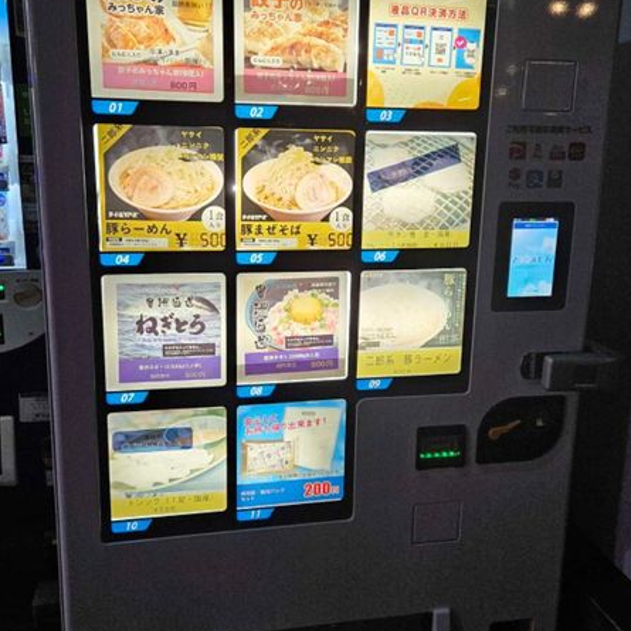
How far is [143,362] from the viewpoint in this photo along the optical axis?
1.32 m

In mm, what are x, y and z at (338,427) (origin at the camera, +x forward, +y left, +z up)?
(1425, -44, -217)

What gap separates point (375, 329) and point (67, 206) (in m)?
0.59

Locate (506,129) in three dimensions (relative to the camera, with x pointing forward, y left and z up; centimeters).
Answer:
(133, -35, 34)

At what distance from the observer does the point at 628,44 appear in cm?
160

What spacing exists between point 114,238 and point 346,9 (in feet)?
1.84

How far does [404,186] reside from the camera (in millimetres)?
1323

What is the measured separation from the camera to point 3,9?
198 cm

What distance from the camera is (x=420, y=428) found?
4.74 feet

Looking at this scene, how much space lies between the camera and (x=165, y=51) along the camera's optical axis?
1198mm

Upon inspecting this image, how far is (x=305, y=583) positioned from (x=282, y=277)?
626mm

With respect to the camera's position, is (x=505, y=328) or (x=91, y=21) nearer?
(x=91, y=21)

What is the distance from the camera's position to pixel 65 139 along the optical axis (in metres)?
1.19

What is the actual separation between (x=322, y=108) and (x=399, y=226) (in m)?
0.25

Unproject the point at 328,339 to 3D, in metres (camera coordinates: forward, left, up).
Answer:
(1.38, -0.02, -0.04)

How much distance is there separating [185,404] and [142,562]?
0.32 m

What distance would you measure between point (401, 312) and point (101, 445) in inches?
23.8

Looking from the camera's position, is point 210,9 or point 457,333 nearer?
point 210,9

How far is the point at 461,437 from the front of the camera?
4.80ft

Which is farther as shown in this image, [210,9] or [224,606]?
[224,606]

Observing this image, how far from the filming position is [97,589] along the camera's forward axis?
4.58 feet
